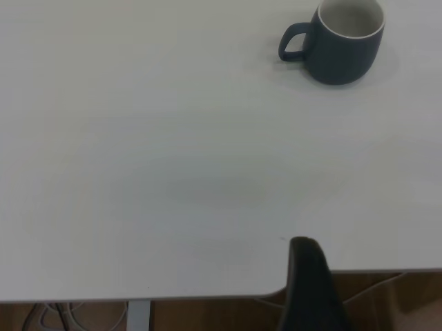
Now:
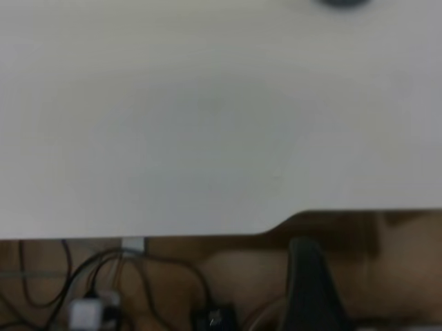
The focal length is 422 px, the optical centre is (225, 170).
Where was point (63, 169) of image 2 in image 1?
[79, 230]
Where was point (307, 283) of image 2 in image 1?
on the gripper
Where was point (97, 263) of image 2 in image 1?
out of view
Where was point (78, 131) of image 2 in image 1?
[95, 194]
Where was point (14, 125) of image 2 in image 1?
[36, 190]
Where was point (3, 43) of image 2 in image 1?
[32, 119]
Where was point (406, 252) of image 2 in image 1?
out of view
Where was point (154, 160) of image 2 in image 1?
[165, 220]
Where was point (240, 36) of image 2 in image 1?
[245, 110]
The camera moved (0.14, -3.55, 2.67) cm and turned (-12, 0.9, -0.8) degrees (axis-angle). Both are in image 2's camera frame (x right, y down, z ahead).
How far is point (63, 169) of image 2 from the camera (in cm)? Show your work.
Match in image 1: (79, 230)
Lens distortion: small
With the camera's turn undone = (79, 230) rotated by (12, -0.9, 0.8) degrees = (72, 139)
Parallax in y = 139 - 169 = -30 px
Pixels from centre = 139 - 170 = -31 px
Depth = (focal length * move down - pixels from centre * move ahead) / parallax = (422 * (-3.55) - (-31) * 2.67) / (-30) = (-1498.1 - (-82.77)) / (-30) = -1415.33 / (-30) = 47.2 cm
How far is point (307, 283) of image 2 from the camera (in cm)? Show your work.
Match in image 1: it moves with the camera, so can't triangulate
Depth: about 9.8 cm
